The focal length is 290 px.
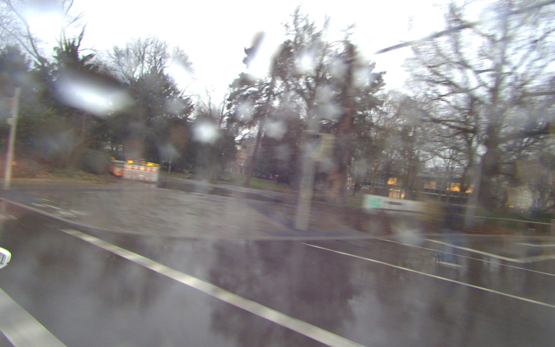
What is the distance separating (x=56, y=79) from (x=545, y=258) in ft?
108

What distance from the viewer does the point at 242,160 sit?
53.2 metres

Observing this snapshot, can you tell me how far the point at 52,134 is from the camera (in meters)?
14.8

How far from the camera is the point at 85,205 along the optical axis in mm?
9156

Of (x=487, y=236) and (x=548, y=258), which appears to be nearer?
(x=548, y=258)

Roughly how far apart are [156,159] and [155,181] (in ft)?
94.3

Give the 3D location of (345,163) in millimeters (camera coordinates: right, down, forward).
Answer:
(5499, -1423, 23549)

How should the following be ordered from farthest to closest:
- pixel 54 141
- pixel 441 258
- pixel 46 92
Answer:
pixel 46 92 > pixel 54 141 > pixel 441 258

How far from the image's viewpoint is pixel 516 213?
24442 mm

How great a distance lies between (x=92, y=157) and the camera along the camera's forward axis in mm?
16093

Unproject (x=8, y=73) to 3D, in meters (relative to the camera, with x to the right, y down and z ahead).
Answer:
(-16.37, -6.30, 17.30)

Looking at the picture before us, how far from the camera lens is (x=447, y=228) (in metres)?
7.03

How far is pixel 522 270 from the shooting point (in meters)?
7.64

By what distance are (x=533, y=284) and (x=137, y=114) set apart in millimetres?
45013

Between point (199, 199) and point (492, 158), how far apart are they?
22349mm

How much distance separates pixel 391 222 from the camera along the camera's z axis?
1246 cm

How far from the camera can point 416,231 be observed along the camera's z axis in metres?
11.7

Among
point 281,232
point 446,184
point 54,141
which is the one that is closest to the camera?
point 281,232

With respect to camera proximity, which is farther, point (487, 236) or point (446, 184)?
point (446, 184)

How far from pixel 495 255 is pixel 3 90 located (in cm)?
2632

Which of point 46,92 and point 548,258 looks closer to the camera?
point 548,258

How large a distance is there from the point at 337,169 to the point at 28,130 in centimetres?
1972

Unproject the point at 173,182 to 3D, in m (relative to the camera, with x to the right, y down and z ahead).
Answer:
(-7.70, 0.06, 20.80)
